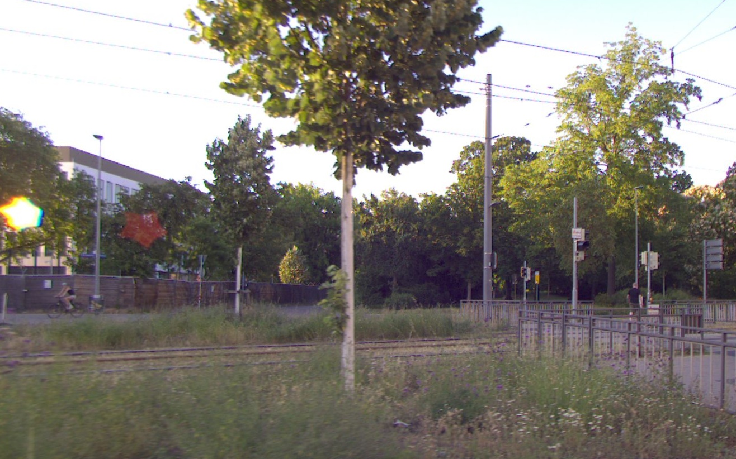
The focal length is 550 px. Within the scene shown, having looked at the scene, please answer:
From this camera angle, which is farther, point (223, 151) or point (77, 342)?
point (223, 151)

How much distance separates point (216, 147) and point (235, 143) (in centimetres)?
66

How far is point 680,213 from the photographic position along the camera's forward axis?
40.7 metres

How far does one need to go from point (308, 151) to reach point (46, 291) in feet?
109

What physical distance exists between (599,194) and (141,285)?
30.6m

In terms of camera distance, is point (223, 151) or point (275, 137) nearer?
point (275, 137)

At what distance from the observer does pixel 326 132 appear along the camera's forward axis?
514cm

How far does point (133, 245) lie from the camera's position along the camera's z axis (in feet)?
120

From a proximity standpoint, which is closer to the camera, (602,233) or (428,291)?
(602,233)

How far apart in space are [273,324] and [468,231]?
29166mm

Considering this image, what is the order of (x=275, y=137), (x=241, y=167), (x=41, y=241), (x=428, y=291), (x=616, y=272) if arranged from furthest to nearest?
(x=41, y=241), (x=616, y=272), (x=428, y=291), (x=241, y=167), (x=275, y=137)

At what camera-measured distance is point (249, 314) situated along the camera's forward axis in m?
16.8

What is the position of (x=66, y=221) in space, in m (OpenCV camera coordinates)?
(-31.07, -0.58, 62.26)

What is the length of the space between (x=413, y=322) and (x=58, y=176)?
57.5 m

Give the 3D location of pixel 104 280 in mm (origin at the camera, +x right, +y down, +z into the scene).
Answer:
(-15541, 3013, 35044)

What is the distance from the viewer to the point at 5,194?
187ft

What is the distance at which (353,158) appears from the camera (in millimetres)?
6362

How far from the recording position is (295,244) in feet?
257

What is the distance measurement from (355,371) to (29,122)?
200ft

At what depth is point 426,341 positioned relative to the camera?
48.1ft

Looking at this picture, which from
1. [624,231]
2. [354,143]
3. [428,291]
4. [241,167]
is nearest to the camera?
[354,143]

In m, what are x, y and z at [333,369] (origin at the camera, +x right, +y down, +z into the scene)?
(-0.35, 1.39, 5.67)

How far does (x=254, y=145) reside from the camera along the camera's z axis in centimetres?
1719
